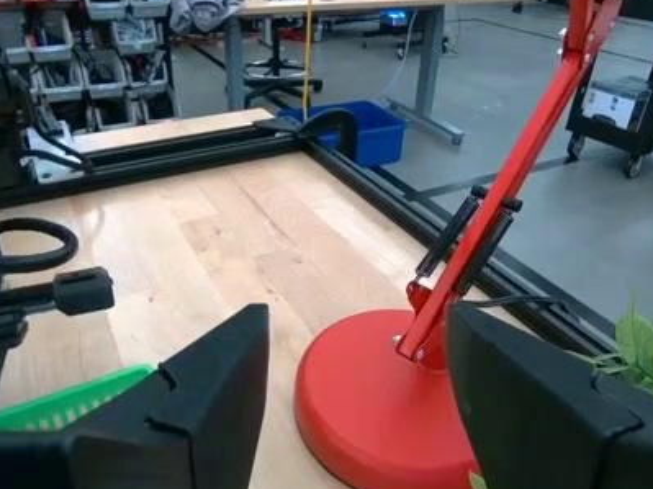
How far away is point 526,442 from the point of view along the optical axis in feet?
0.250

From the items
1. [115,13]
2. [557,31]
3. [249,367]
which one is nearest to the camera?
[249,367]

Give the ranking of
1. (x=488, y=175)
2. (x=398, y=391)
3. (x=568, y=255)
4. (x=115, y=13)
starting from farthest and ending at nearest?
(x=488, y=175) → (x=568, y=255) → (x=115, y=13) → (x=398, y=391)

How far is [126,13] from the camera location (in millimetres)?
1889

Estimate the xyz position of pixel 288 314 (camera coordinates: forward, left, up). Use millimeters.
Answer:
(438, 32, -58)

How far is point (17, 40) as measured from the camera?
1.900 metres

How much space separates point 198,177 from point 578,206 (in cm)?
214.5

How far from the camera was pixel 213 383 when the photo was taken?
69mm

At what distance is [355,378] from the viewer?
1.144ft

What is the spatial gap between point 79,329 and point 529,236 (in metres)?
2.004

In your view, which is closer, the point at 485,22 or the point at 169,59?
the point at 169,59

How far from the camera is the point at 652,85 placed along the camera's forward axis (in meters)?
2.515

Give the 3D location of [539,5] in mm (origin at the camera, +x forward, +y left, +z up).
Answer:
(5877, -2352, 2653)

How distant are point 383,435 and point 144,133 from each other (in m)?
0.577

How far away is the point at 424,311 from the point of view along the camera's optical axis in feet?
1.058

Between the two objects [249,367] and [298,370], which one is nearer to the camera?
[249,367]

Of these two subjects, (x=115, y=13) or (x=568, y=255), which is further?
(x=568, y=255)

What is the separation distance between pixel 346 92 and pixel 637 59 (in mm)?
1922

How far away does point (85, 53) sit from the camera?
1.985 meters

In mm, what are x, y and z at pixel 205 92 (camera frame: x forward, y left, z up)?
(3170, 743, 928)

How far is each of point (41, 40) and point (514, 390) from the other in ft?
7.501

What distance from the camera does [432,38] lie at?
285.8cm

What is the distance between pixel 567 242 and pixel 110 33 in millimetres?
1947
